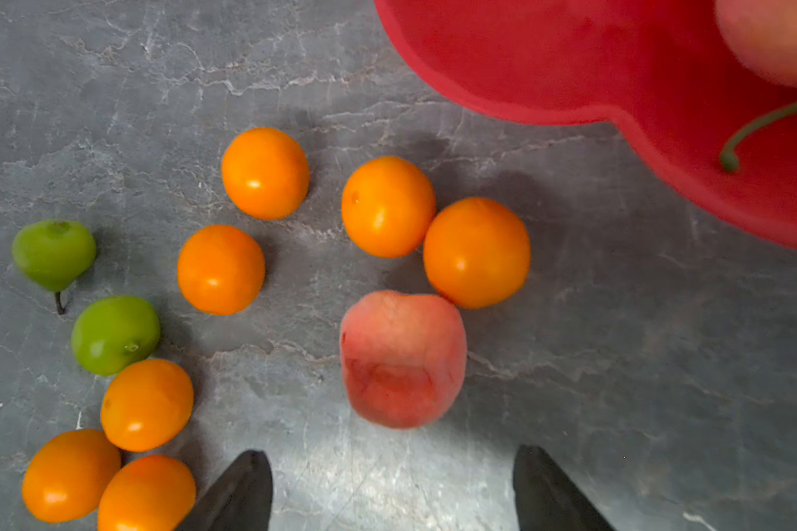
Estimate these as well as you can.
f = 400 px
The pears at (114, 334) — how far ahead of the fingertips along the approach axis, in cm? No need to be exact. 6
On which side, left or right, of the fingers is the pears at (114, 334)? left
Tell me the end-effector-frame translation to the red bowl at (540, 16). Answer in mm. right 48 / up 92 / forward 86
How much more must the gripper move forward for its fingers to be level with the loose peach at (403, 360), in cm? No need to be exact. 2
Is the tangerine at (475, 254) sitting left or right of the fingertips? right
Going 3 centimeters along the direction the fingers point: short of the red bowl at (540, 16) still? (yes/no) yes
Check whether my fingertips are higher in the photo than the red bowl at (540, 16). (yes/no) no
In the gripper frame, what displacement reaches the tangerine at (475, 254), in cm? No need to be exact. right 2 / up 3 / forward 4
